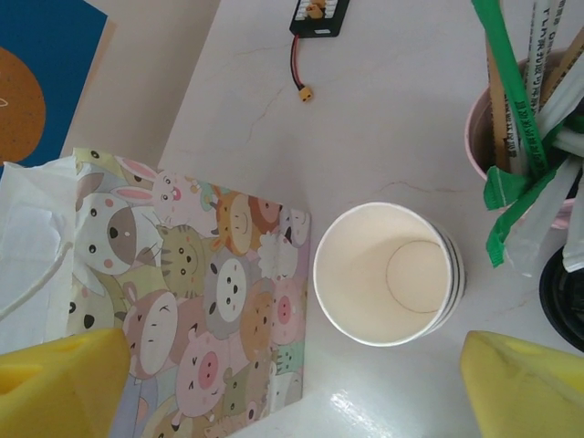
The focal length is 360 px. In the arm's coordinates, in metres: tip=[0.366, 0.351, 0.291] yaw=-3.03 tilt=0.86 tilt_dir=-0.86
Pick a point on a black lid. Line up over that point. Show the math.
Black lid: pixel (560, 286)
Spot straight below the gripper: (435, 318)
Offset right in the image ≈ 0.071 m
Offset up in the image ≈ 0.021 m
Image right, in the arm's axes = (cos(yaw), sin(yaw)) = (cos(-3.03), sin(-3.03)) = (-0.994, -0.111)
Image up, in the arm's axes = (-sin(yaw), cos(yaw)) = (0.111, -0.994)
Move = offset right × image right + offset up × image up = 0.071 × (-0.994, -0.111) + 0.021 × (0.111, -0.994) = (-0.068, -0.029) m
Goal = tip + move = (0.366, 0.351) + (-0.068, -0.029) = (0.298, 0.322) m
Distance to move = √((-0.068)² + (-0.029)²) = 0.074 m
Lined up before the move (within 0.02 m)? 0.074 ≥ 0.02, so no
